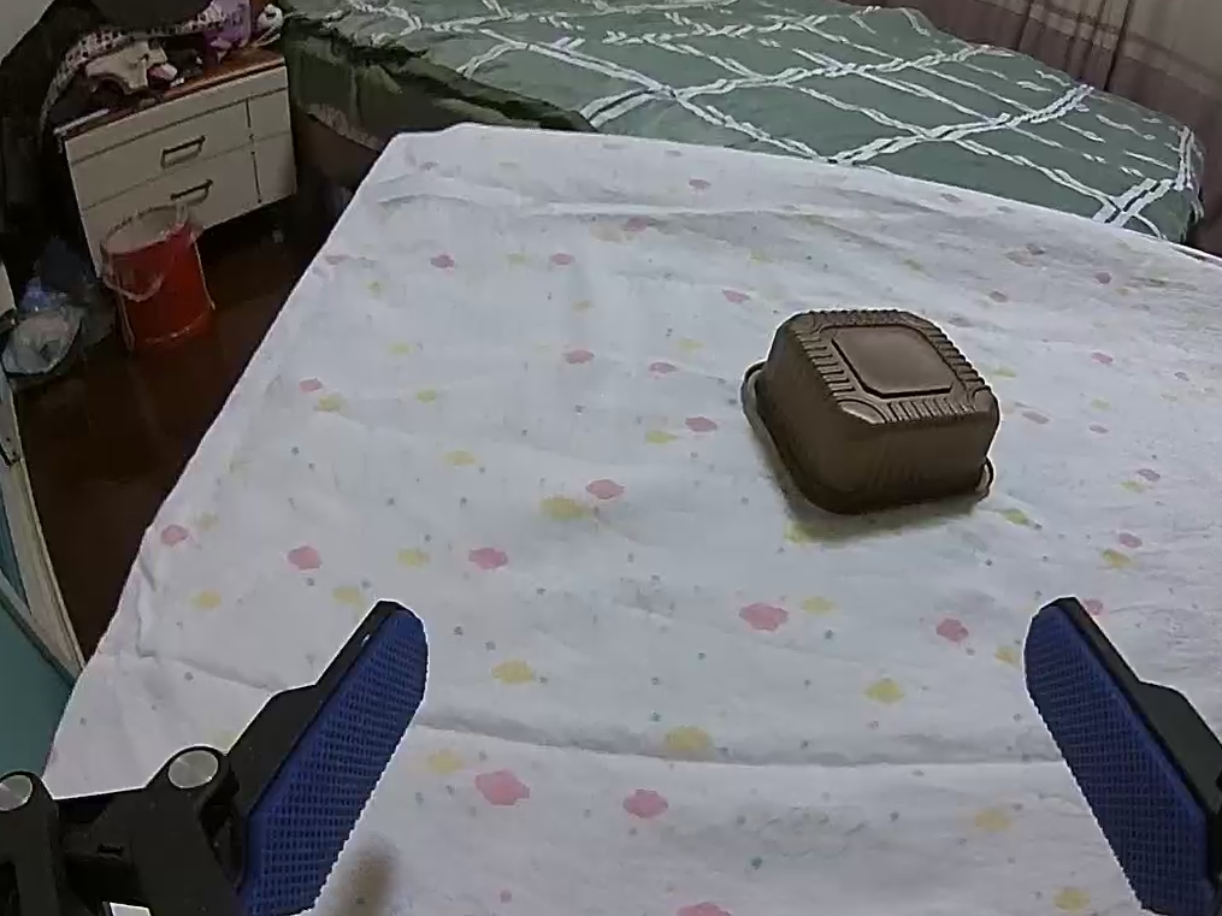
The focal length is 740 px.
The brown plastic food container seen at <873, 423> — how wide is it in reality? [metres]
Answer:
I'd put it at 0.077 m.
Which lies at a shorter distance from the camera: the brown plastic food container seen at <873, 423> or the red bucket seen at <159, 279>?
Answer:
I'd say the brown plastic food container.
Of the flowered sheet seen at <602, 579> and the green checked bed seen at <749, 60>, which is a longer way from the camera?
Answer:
It's the green checked bed.
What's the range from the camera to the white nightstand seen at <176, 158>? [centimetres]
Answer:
The camera is 126.7 cm from the white nightstand seen at <176, 158>.
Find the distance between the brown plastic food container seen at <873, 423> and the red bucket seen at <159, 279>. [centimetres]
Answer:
Roughly 156.7 cm in a straight line.
